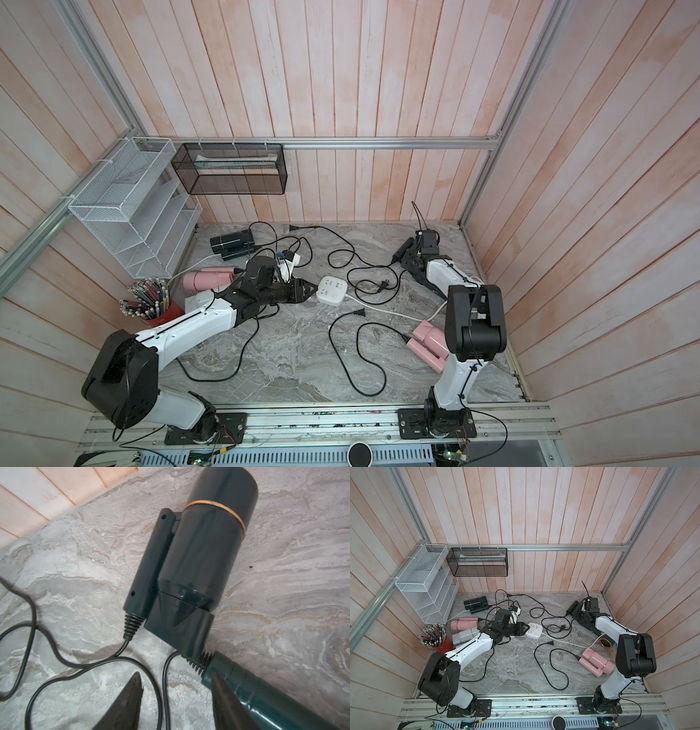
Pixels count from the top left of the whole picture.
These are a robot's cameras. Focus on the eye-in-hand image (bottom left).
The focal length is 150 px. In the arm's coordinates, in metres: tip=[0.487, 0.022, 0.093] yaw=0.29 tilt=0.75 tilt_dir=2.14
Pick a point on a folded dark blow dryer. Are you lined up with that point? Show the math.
Folded dark blow dryer: at (203, 546)
Going straight down, the gripper lands at: (191, 665)
Error right in the image ≈ 0.018 m
Error up in the image ≈ 0.094 m
Image right, in the arm's axes = (cos(yaw), sin(yaw)) = (cos(0.29), sin(0.29)) = (0.958, 0.286)
Image up, in the arm's axes = (-sin(yaw), cos(yaw)) = (-0.286, 0.958)
Move = error right · image right + error up · image up = 0.018 · (0.958, 0.286) + 0.094 · (-0.286, 0.958) = (-0.010, 0.095) m
Goal = tip + move = (0.487, 0.022) + (-0.010, 0.095) = (0.477, 0.117) m
Distance to move = √((-0.010)² + 0.095²) = 0.096 m
Lined up (within 0.02 m)? 0.096 ≥ 0.02, so no
